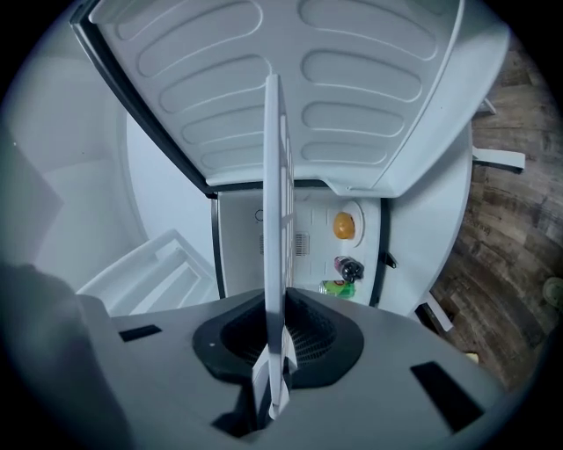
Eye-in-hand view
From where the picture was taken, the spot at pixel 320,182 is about 0.24 m away.
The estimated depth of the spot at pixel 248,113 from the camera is 0.14 m.
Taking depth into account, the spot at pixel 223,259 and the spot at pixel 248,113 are 0.33 m apart.
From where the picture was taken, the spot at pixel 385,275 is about 0.29 m away.
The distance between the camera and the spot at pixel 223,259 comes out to 0.33 m.
